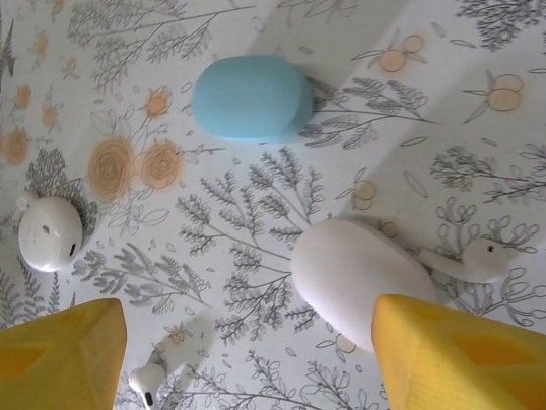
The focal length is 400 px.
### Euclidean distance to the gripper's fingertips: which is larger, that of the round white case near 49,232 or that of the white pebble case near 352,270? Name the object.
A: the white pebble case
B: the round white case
B: the round white case

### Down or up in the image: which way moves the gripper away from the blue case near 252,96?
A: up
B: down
B: down

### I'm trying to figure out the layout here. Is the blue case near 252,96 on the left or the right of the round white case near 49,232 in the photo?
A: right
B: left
A: right

